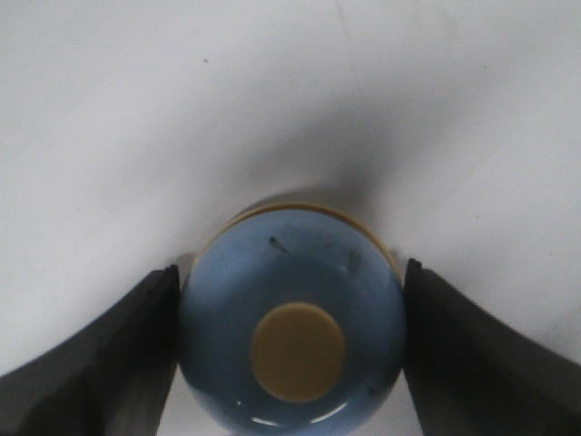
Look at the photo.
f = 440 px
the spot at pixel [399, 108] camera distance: 5.5 in.
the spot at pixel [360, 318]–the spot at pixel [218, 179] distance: 2.5 in.
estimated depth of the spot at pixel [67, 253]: 5.3 in.
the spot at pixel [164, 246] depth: 5.3 in.
